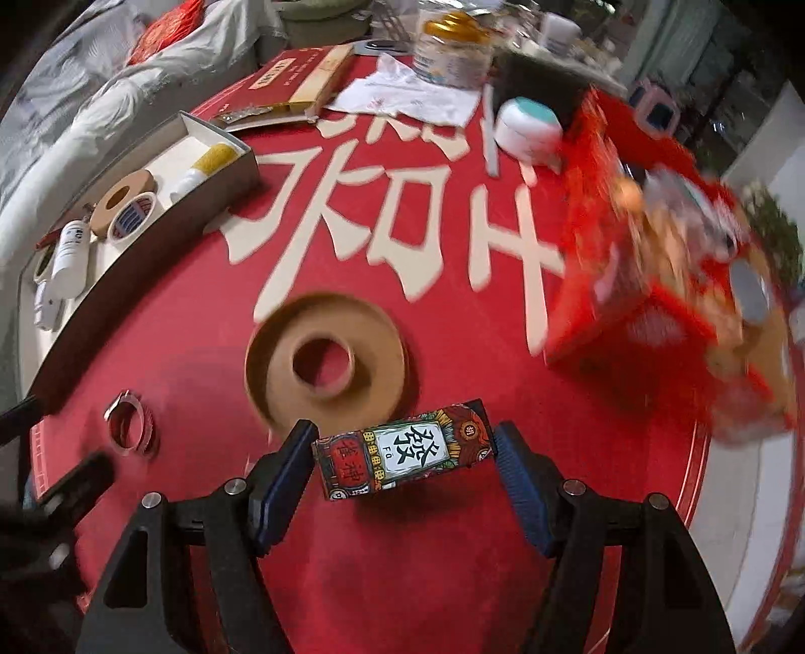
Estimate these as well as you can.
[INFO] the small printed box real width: 0.9 inches
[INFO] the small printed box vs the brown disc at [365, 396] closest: the small printed box
